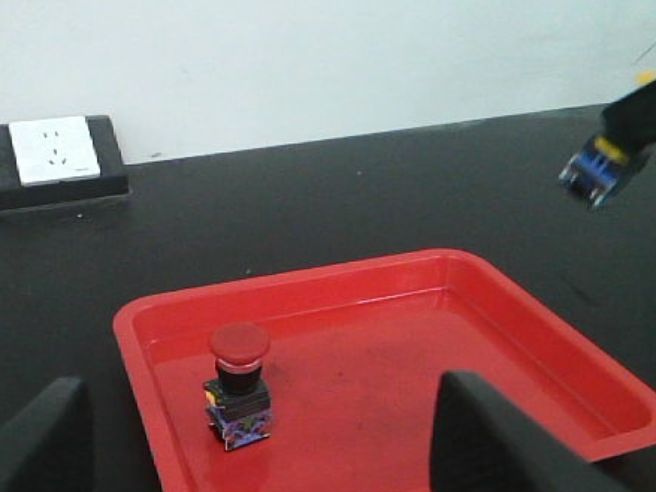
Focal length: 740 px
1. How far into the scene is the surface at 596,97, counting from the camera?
1.250m
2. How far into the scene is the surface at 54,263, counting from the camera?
0.687m
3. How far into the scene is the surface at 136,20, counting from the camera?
0.844m
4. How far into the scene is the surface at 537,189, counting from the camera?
0.912m
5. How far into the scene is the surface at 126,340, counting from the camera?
0.527m
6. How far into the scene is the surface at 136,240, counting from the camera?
0.741m
